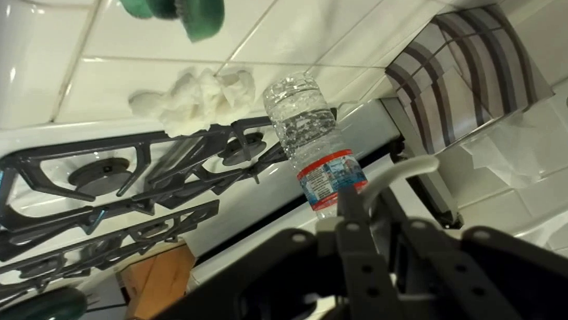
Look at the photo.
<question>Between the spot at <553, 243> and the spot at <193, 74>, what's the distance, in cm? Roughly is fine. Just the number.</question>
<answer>60</answer>
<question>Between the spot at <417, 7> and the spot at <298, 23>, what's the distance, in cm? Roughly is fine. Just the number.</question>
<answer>15</answer>
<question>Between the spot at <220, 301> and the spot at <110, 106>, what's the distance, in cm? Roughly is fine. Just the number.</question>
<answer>26</answer>
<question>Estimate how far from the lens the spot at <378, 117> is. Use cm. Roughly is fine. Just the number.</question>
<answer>64</answer>
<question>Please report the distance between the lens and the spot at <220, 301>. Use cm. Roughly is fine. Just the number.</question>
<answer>9</answer>
